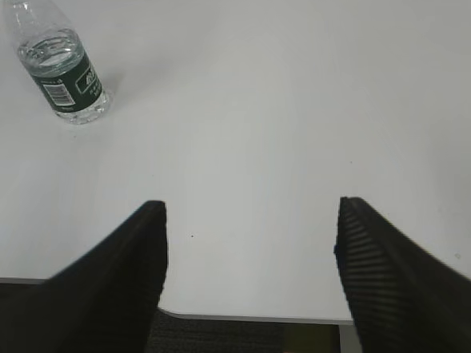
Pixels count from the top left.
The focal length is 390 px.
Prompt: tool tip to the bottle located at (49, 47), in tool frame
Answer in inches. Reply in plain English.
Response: It needs 7.4 inches to the left, 0.1 inches up and 11.3 inches forward.

